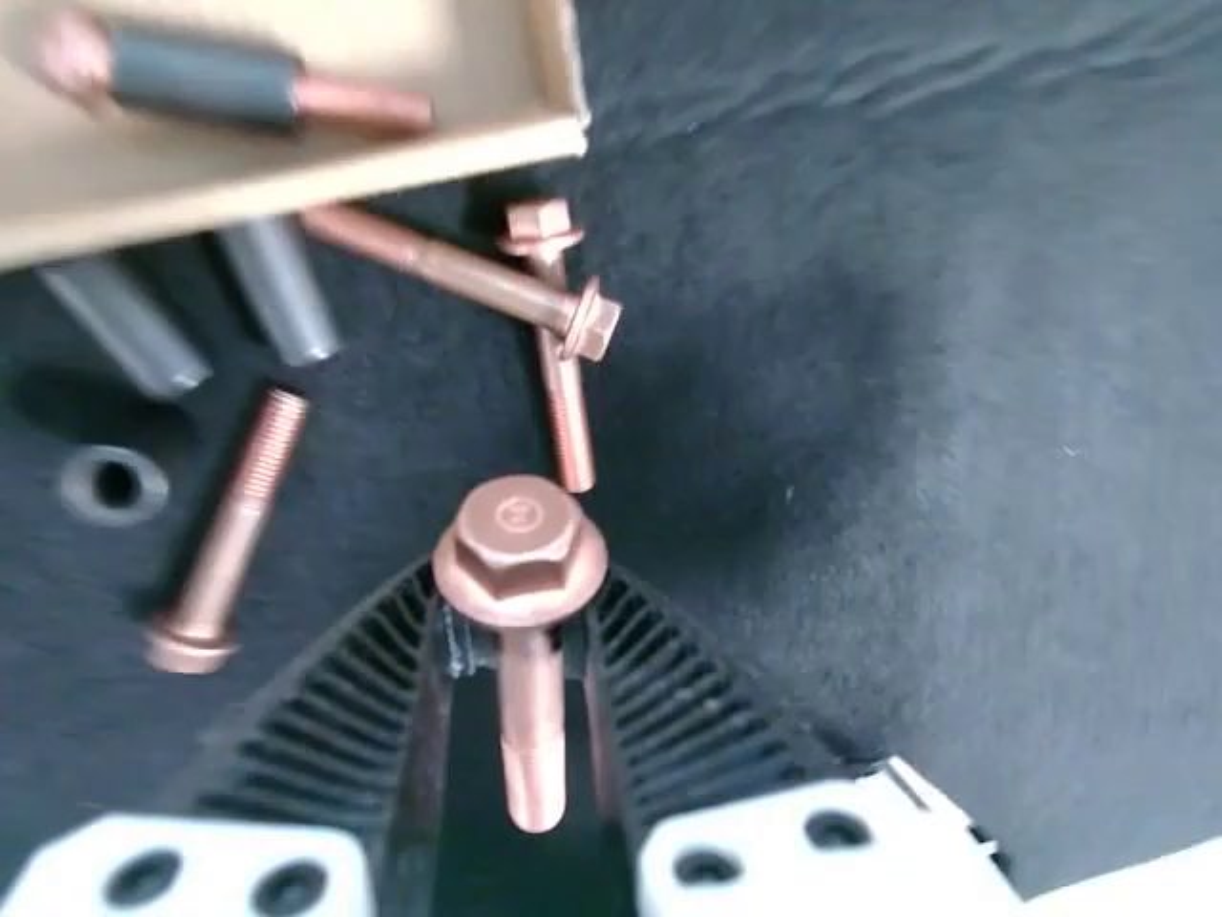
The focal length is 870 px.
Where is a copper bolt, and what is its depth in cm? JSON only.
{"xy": [188, 640], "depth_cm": 21.4}
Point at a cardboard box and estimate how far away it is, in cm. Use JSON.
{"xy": [90, 182], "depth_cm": 18.0}
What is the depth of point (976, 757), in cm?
27.0
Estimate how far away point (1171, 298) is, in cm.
22.6
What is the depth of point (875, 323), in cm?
22.0
